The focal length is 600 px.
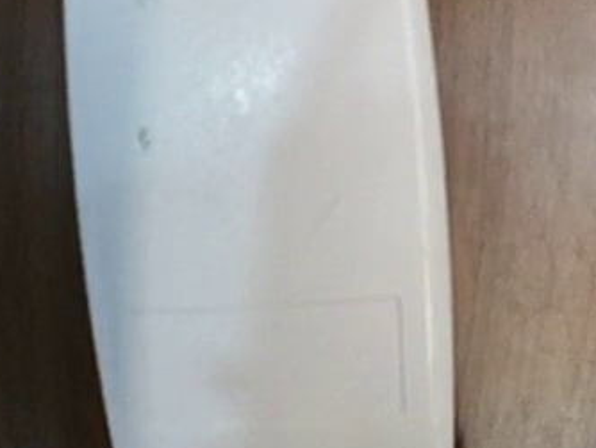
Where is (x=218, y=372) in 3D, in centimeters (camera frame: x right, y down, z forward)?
(-1.1, 2.1, 8.4)

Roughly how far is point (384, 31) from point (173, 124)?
31mm

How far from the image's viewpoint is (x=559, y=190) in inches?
3.86

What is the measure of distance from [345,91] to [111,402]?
0.057 metres

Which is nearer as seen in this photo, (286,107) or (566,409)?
(286,107)

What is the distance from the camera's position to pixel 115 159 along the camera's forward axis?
81 millimetres

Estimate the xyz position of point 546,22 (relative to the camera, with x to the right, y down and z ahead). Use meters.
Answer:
(0.044, -0.035, 0.095)

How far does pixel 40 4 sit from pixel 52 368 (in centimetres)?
6.7

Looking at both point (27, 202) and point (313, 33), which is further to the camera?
point (27, 202)

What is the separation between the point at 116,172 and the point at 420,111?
4.3 centimetres

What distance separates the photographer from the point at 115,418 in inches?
3.39

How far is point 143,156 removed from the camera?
3.17 inches

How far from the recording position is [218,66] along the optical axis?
79mm

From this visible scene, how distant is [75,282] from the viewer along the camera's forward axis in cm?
10.2

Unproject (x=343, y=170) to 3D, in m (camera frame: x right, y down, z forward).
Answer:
(0.006, -0.007, 0.080)

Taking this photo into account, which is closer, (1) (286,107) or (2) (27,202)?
(1) (286,107)

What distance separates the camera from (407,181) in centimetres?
8.0

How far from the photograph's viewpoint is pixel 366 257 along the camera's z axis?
0.082 meters

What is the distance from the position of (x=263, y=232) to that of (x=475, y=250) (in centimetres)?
3.9

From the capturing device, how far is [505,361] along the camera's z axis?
0.331 ft
